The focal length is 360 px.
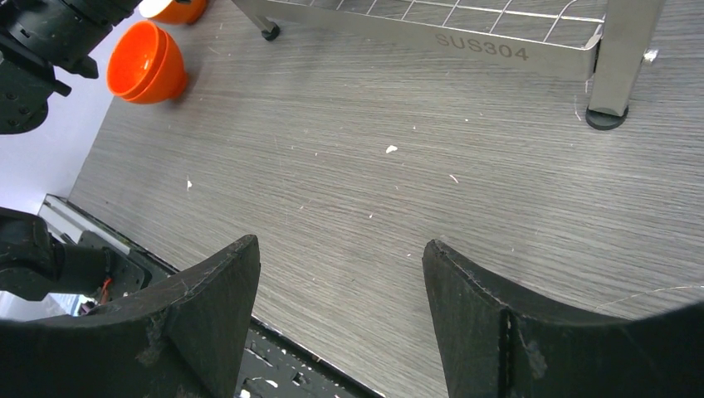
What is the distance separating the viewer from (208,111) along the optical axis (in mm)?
480

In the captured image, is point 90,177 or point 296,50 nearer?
point 296,50

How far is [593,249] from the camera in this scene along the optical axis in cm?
22.6

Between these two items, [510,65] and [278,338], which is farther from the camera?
[278,338]

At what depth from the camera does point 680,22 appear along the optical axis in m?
0.235

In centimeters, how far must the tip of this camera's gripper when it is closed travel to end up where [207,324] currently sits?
6.6

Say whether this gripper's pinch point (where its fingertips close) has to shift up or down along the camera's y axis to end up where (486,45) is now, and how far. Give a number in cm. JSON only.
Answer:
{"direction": "up", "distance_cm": 11.8}

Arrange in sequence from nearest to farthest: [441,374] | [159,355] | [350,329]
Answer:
1. [159,355]
2. [441,374]
3. [350,329]

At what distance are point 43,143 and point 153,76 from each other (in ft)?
1.163

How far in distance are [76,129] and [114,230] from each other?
0.967 ft

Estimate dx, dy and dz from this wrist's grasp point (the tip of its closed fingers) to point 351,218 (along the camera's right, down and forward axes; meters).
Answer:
(0.006, -0.005, 0.174)

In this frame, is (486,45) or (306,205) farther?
(306,205)

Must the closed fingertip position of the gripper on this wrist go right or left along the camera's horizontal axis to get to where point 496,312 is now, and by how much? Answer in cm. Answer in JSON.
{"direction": "right", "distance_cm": 3.5}

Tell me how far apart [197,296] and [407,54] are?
315mm

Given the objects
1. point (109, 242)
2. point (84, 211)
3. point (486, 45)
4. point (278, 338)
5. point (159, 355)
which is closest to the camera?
point (159, 355)

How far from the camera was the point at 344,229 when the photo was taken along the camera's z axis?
0.323 meters

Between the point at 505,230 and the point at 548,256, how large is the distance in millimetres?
32

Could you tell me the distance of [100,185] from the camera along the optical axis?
1.913 ft

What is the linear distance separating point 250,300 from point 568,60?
207mm

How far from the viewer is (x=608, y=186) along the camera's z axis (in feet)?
0.757

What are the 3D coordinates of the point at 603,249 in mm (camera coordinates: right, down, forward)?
(161, 29, 223)

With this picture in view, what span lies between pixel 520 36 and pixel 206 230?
371 mm

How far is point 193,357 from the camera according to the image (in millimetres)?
86

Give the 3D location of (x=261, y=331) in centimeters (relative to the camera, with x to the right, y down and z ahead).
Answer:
(-8.3, 12.2, 34.2)

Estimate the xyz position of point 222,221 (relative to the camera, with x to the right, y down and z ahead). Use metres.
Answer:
(-0.143, 0.021, 0.408)

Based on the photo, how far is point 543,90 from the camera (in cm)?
26.8

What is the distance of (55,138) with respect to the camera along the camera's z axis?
2.163 ft
